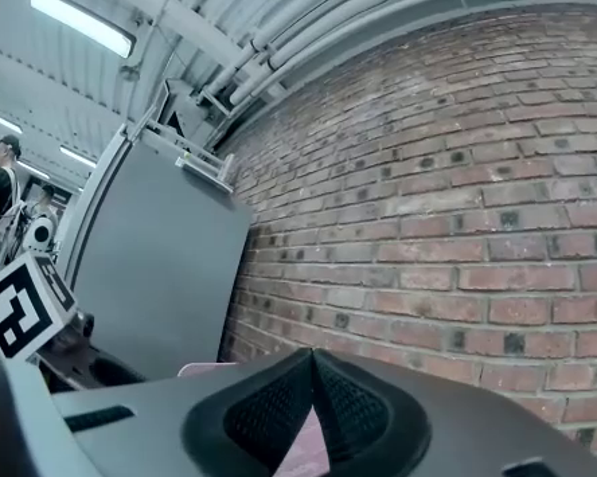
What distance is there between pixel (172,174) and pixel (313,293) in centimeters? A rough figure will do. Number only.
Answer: 57
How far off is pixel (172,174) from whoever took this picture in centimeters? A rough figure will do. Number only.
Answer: 58
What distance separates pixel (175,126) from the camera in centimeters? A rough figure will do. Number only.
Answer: 156
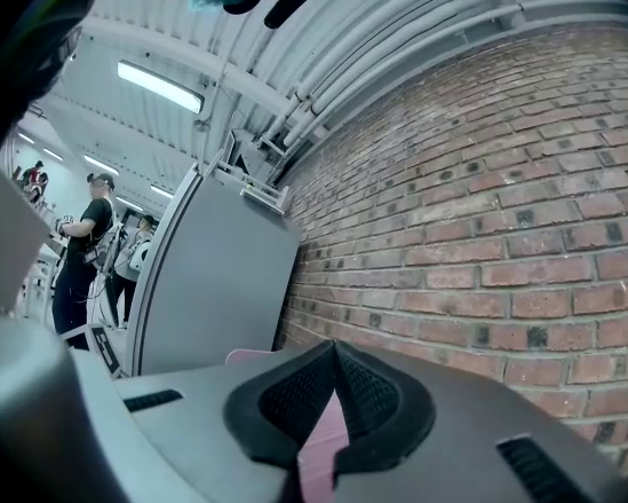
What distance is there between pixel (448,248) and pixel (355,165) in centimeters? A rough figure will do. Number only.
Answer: 66
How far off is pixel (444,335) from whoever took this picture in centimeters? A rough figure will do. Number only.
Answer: 27
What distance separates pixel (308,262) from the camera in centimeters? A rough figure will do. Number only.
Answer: 82
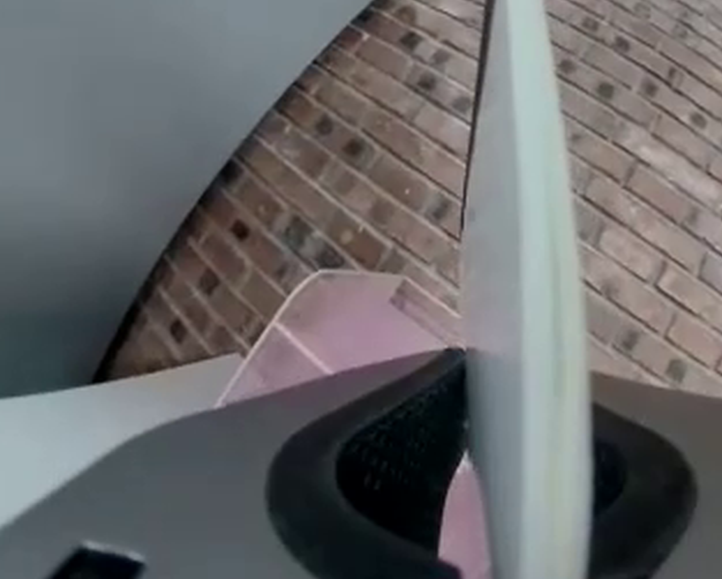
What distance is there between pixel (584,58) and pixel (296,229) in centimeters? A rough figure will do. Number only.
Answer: 60
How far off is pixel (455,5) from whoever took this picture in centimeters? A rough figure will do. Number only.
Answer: 50
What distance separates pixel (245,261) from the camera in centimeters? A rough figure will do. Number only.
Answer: 62
